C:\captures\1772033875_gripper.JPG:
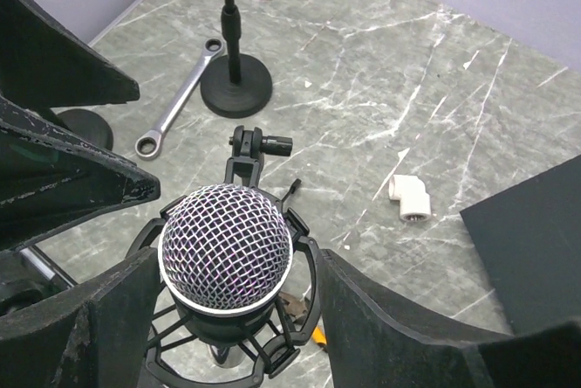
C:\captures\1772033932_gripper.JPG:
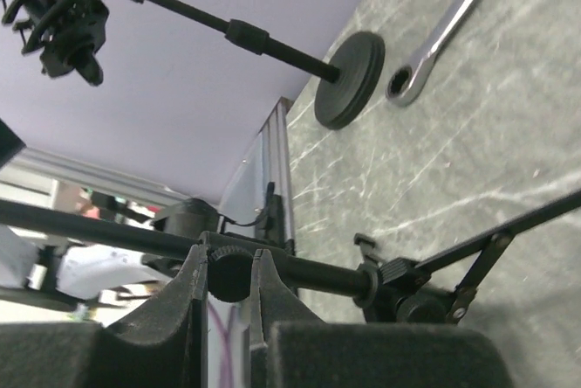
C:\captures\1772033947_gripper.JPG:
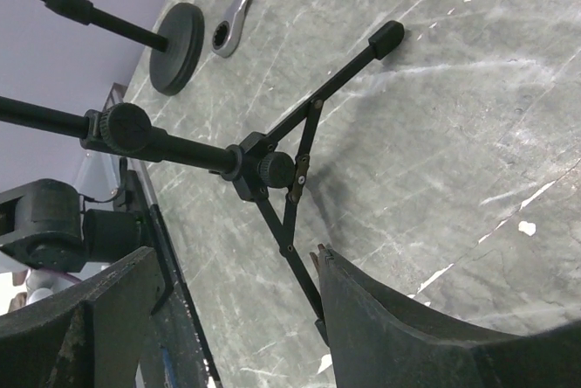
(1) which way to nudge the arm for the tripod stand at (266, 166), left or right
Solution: right
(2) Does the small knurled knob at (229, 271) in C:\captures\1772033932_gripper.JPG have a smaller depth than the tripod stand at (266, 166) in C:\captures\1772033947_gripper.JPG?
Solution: yes
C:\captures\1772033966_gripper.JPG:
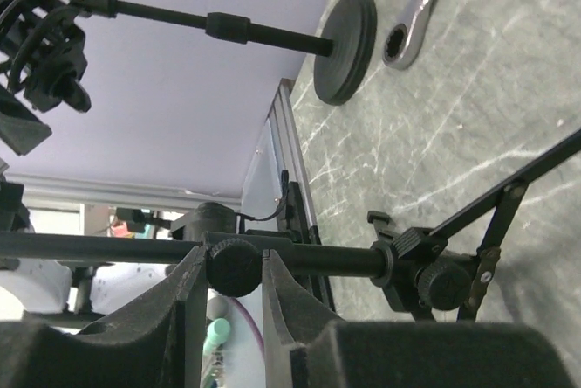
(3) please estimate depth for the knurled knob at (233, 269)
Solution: 13.9 cm
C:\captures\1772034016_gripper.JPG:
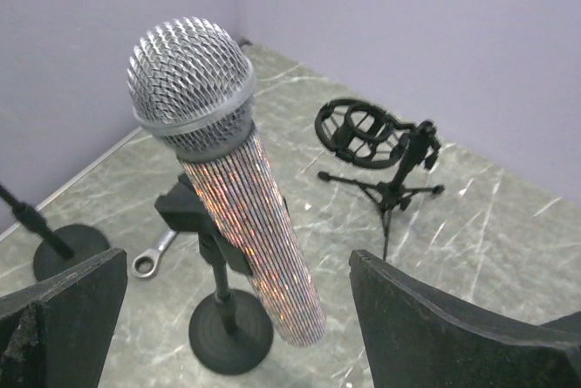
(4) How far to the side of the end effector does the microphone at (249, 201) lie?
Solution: right 0.5 cm
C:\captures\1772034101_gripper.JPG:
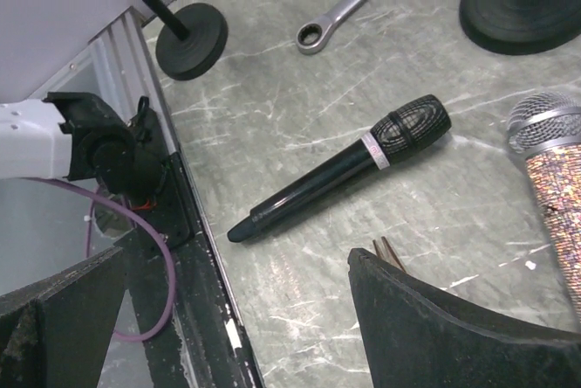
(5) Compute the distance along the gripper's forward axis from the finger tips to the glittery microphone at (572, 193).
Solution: 9.8 cm
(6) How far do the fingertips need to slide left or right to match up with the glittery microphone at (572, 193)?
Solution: right 23.5 cm
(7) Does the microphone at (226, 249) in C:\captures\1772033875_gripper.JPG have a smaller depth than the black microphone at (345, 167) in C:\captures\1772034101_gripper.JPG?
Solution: yes
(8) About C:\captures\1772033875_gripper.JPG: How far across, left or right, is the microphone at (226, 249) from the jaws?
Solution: left 0.2 cm
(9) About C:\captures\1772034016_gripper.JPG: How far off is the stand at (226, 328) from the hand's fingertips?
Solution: 33.8 cm
